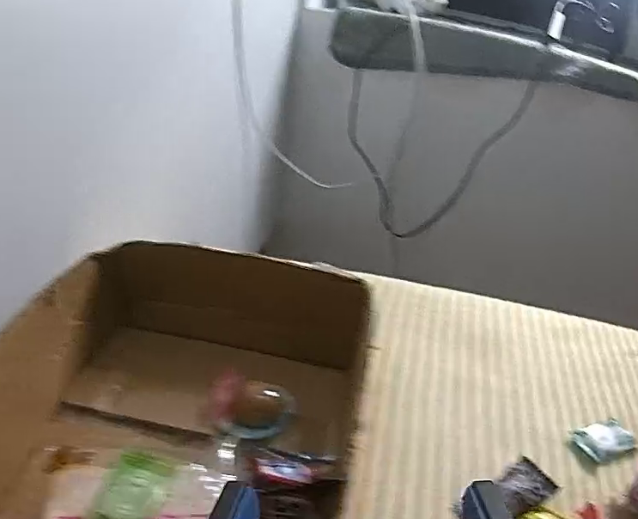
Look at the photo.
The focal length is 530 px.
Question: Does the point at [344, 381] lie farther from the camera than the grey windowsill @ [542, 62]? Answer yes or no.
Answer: No.

